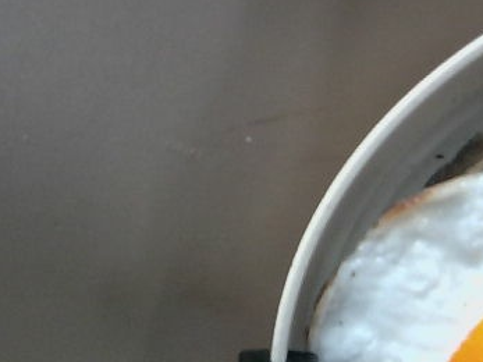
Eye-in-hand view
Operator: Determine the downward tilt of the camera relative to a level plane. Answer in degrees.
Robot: 72 degrees.
